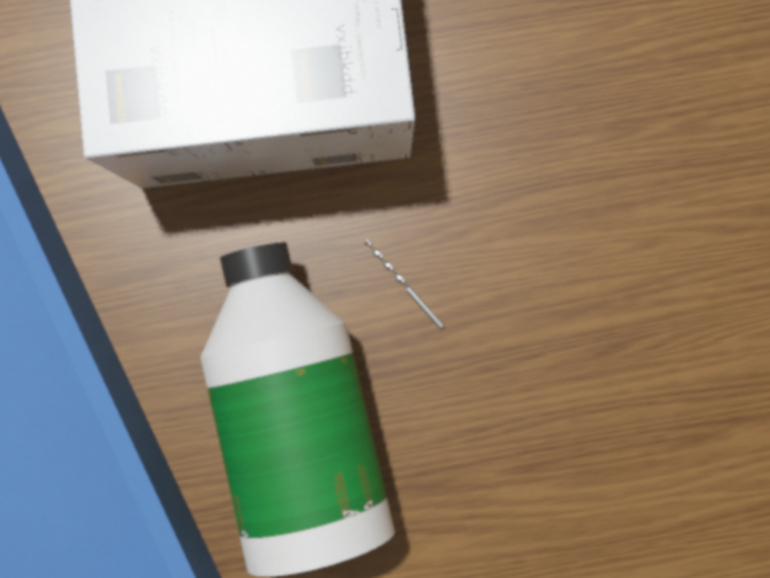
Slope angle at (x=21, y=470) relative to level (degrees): 0
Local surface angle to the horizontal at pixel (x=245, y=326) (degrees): 39
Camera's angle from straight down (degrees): 2
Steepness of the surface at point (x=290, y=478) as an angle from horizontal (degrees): 3
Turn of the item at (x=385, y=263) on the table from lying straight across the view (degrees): 48
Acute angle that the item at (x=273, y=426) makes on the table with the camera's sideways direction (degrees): 77
